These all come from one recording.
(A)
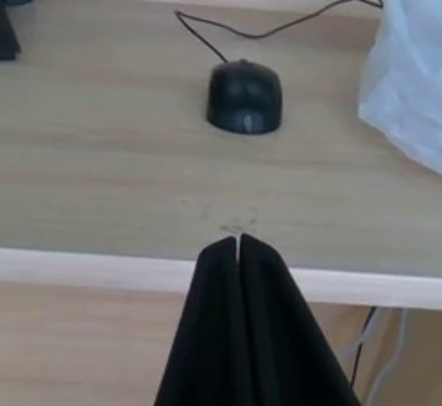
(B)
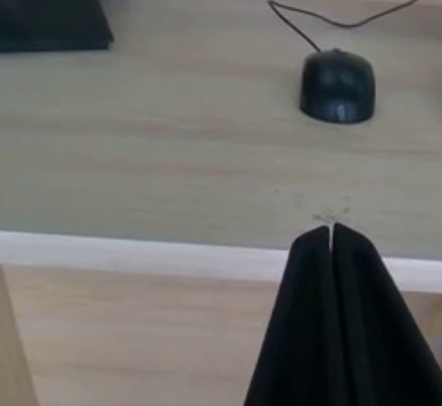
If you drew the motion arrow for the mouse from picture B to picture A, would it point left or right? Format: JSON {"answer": "left"}
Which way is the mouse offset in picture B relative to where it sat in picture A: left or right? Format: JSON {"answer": "right"}
